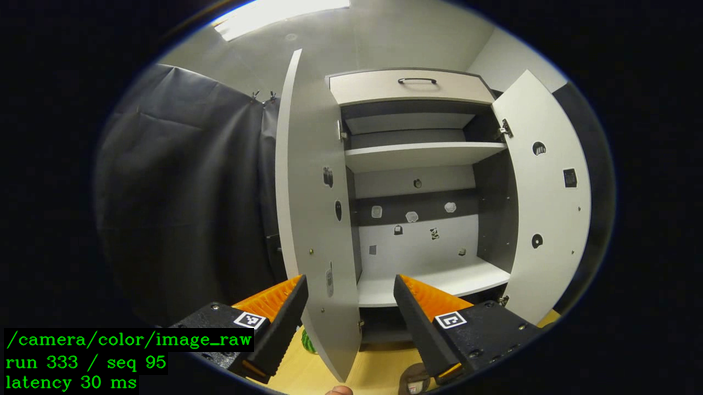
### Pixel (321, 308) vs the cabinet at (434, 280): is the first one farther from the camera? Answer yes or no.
No.

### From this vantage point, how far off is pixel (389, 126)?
~575 mm.

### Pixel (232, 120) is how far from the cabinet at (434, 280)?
~1025 mm.

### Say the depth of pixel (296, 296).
~107 mm.

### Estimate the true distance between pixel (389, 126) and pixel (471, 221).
~519 mm.

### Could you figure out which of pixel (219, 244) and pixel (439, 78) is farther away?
Pixel (219, 244).

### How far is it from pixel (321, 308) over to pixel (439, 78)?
~634 mm.

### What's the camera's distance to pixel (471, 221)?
~562 mm.

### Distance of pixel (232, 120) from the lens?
~557 mm.

